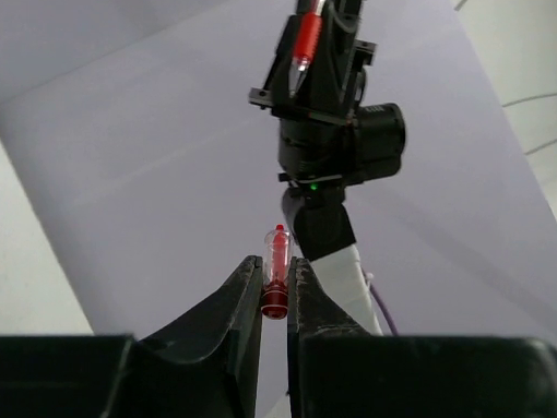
Estimate how far from the lens the point at x=233, y=404 is. I need it in cm. -> 7.0cm.
how far away is the point at x=339, y=311 from the camera in this shot
I need it in cm. -> 9.4cm.
What's the camera depth reading for the point at x=421, y=88 in cm? -> 89.3cm.
So how far away from us is the point at x=123, y=104 in this picture in cm? -> 88.5cm.
How far off is the point at x=320, y=227 from whoever took this picture in cm? -> 42.3cm.
Which of the point at x=403, y=47 and the point at x=12, y=213 is the camera farther from? -> The point at x=403, y=47.
how far is it the point at x=320, y=227 to the point at x=12, y=213
I need it in cm. -> 59.2cm.
